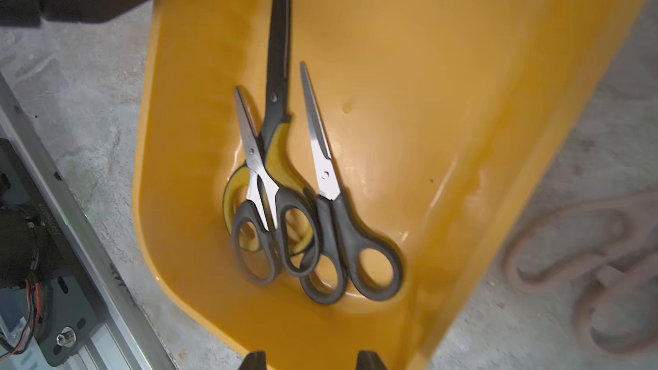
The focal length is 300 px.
**Question:** If this image were rotated a full 360 degrees, on which side of the black-handled scissors located at (345, 237) would the pink scissors located at (650, 211) be, left or right?
**Answer:** Right.

**Question:** After rotating this photo by 360 degrees, is the black-handled scissors located at (345, 237) to the right or left of the pink scissors located at (650, 211)?
**Answer:** Left.

